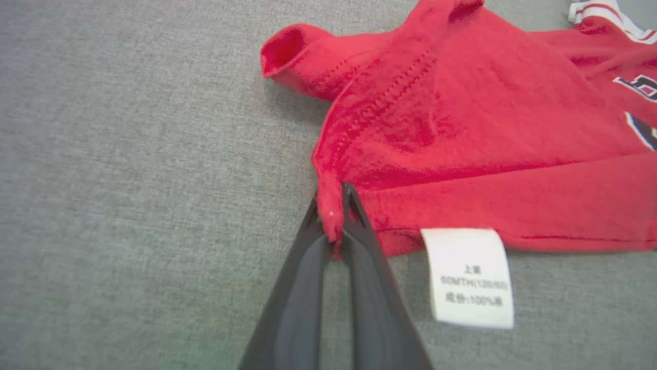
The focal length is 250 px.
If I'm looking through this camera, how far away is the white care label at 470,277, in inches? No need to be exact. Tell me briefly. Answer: The estimated depth of the white care label at 470,277 from the camera is 3 inches.
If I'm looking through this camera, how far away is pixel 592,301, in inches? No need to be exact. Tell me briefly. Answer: The estimated depth of pixel 592,301 from the camera is 4 inches.
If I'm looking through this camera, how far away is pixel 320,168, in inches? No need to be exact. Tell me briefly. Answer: The estimated depth of pixel 320,168 from the camera is 4 inches.
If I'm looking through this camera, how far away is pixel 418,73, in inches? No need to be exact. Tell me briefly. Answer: The estimated depth of pixel 418,73 from the camera is 4 inches.
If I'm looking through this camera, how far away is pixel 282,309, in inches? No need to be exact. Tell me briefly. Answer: The estimated depth of pixel 282,309 from the camera is 2 inches.
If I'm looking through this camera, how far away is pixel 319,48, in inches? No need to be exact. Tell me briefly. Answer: The estimated depth of pixel 319,48 from the camera is 4 inches.
